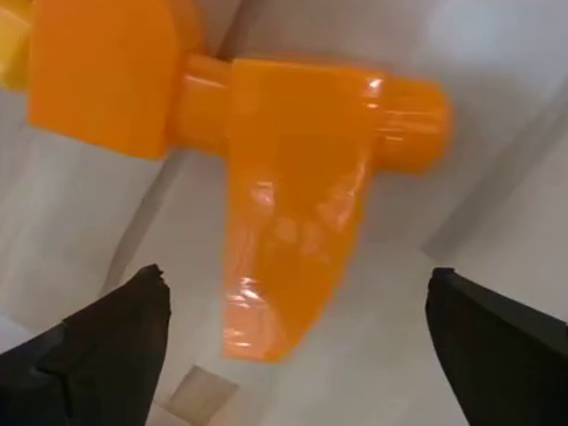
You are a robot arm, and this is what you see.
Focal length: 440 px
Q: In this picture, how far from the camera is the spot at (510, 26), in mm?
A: 128 mm
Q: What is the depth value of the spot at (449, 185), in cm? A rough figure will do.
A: 15 cm
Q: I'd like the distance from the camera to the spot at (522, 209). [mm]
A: 151 mm
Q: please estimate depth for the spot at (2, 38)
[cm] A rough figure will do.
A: 11 cm
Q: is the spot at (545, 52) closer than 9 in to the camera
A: Yep
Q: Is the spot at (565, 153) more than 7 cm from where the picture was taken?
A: Yep
